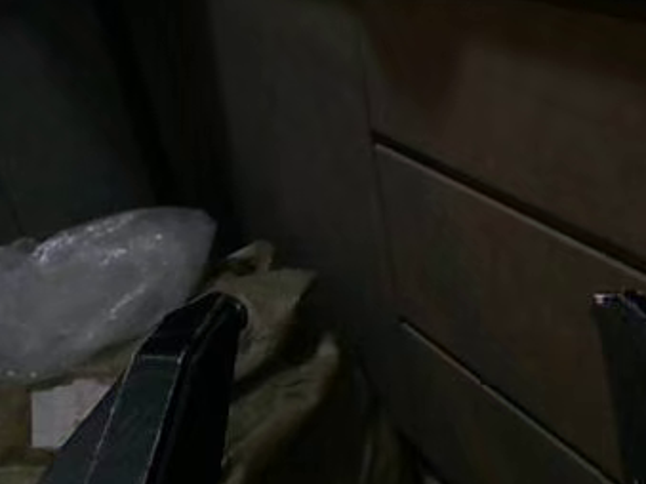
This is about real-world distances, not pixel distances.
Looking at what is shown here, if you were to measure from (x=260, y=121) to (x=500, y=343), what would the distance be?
0.471 m

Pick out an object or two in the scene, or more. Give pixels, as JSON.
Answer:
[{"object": "drawer fronts", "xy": [585, 290]}]

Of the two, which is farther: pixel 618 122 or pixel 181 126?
pixel 181 126

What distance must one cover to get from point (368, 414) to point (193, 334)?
37.00 inches

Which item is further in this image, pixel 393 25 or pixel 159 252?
pixel 159 252

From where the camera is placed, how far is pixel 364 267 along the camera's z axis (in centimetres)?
94.9

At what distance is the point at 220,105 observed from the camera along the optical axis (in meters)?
1.149

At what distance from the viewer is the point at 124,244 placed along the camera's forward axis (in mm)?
989

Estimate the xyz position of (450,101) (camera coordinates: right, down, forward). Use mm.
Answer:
(109, -120, 657)

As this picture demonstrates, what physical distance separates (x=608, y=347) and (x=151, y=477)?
0.067 m

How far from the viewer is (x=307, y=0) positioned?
2.659 ft

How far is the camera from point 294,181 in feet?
3.387

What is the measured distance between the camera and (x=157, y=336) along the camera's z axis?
9.6cm

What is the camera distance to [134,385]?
0.085 metres

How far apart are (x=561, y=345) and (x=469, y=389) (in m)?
0.206

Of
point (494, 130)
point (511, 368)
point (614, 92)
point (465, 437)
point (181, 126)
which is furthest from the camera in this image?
point (181, 126)

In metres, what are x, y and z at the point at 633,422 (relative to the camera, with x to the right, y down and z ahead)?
(0.041, 0.023, 0.100)

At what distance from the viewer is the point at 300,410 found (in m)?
0.870
